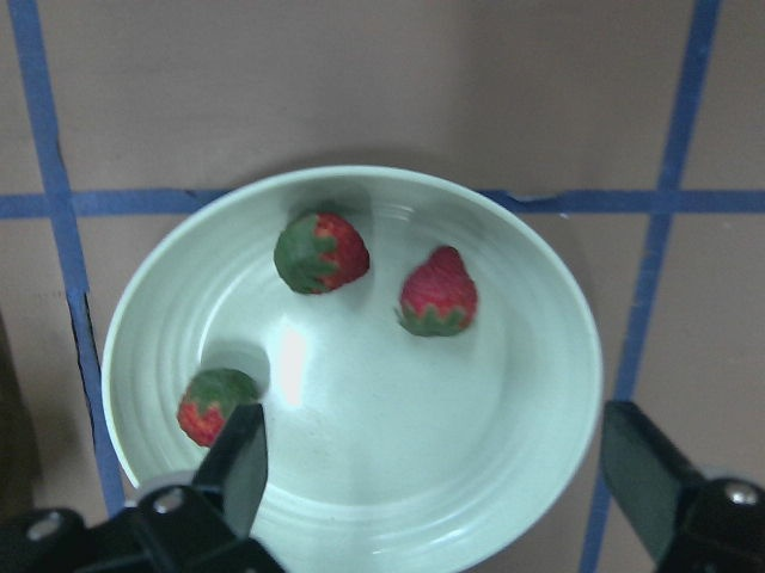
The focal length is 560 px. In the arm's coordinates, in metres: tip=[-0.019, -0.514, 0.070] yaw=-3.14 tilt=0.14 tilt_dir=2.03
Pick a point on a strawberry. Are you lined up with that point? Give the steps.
Strawberry: pixel (439, 295)
Where the gripper would land: (416, 339)
Gap right in the image ≈ 0.008 m
Gap up in the image ≈ 0.019 m
Image right, in the arm's axes = (cos(yaw), sin(yaw)) = (cos(-3.14), sin(-3.14)) = (-1.000, -0.002)
Image up, in the arm's axes = (-sin(yaw), cos(yaw)) = (0.002, -1.000)
Move = gap right · image right + gap up · image up = 0.008 · (-1.000, -0.002) + 0.019 · (0.002, -1.000) = (-0.008, -0.019) m
Target = tip + move = (-0.019, -0.514) + (-0.008, -0.019) = (-0.027, -0.533) m
Length of the move = √((-0.008)² + (-0.019)²) = 0.021 m
Lined up (within 0.02 m)? 0.021 ≥ 0.02, so no
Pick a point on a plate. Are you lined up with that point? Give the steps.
Plate: pixel (421, 450)
Where the gripper would land: (416, 339)
Gap right in the image ≈ 0.003 m
Gap up in the image ≈ -0.062 m
Image right, in the arm's axes = (cos(yaw), sin(yaw)) = (cos(-3.14), sin(-3.14)) = (-1.000, -0.002)
Image up, in the arm's axes = (-sin(yaw), cos(yaw)) = (0.002, -1.000)
Move = gap right · image right + gap up · image up = 0.003 · (-1.000, -0.002) + (-0.062) · (0.002, -1.000) = (-0.003, 0.062) m
Target = tip + move = (-0.019, -0.514) + (-0.003, 0.062) = (-0.022, -0.452) m
Length of the move = √((-0.003)² + 0.062²) = 0.062 m
Lined up (within 0.02 m)? 0.062 ≥ 0.02, so no
